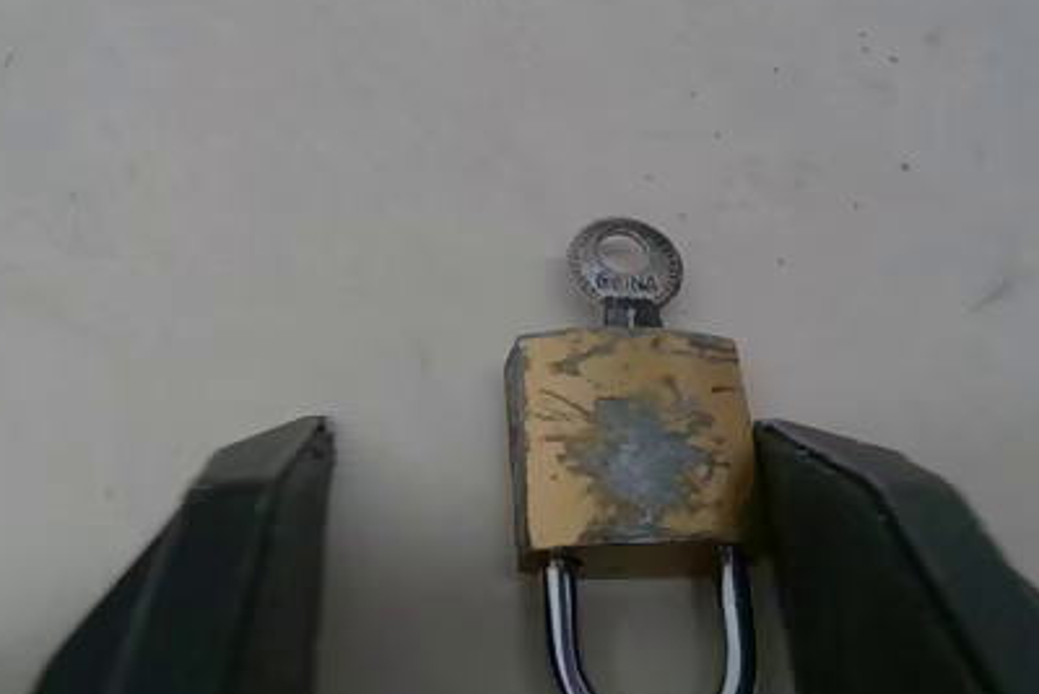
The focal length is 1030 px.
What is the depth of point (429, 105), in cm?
12.1
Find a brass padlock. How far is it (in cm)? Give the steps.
Pixel: (632, 458)
Edges: (516, 498), (752, 482)
Size in pixels = sqrt((752 - 516)^2 + (498 - 482)^2) = 237 px
Physical size: about 2.2 cm
Distance from the camera = focal length * physical size / size in pixels = 1030 * 2.2 / 237 = 9.6 cm
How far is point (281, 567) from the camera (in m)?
0.08
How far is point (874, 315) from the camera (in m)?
0.11
